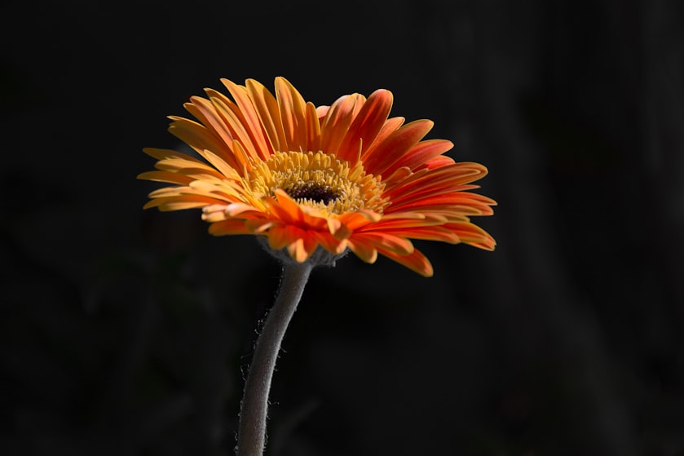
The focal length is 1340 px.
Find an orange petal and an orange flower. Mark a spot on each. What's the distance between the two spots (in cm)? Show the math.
Orange petal: pixel (249, 118), depth ~ 35.6 cm
Orange flower: pixel (319, 175), depth ~ 37.3 cm
Difference across the image ~ 2.4 cm
Depth difference = 37.3 - 35.6 = 1.7 cm
Straight-line distance = sqrt(difference across the image**2 + depth difference**2) = sqrt(2.4**2 + 1.7**2) = 2.9 cm
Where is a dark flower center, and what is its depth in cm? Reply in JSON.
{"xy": [312, 192], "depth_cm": 37.3}
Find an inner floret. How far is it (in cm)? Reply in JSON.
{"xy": [317, 182], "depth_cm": 37.2}
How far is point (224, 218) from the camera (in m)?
0.306
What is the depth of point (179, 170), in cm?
32.2
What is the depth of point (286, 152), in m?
0.369
